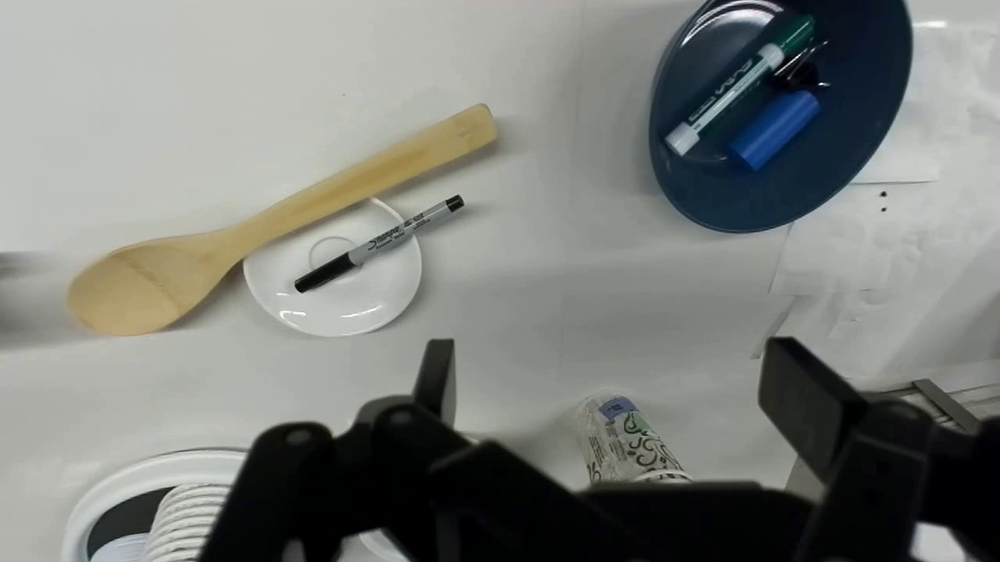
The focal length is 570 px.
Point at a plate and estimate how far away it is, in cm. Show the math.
Pixel: (383, 292)
Edge pixels: (268, 313), (418, 242)
Apparent size = √((418 - 268)² + (313 - 242)²) = 166 px
True size ≈ 12.1 cm
Depth = focal length × true size / apparent size = 570 × 12.1 / 166 = 41.5 cm
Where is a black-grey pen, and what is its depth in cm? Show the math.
Pixel: (383, 243)
Edge pixels: (296, 289), (462, 201)
Apparent size = √((462 - 296)² + (289 - 201)²) = 188 px
True size ≈ 13.4 cm
Depth = focal length × true size / apparent size = 570 × 13.4 / 188 = 40.6 cm
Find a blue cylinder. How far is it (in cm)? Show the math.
Pixel: (775, 129)
Edge pixels: (759, 113), (788, 142)
Apparent size = √((788 - 759)² + (142 - 113)²) = 41 px
True size ≈ 2.9 cm
Depth = focal length × true size / apparent size = 570 × 2.9 / 41 = 40.3 cm
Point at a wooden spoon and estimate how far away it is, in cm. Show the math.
Pixel: (155, 273)
Edge pixels: (72, 316), (443, 167)
Apparent size = √((443 - 72)² + (316 - 167)²) = 400 px
True size ≈ 26.7 cm
Depth = focal length × true size / apparent size = 570 × 26.7 / 400 = 38.0 cm
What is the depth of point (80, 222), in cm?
37.2
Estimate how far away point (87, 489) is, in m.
0.495
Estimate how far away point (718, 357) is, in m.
0.561
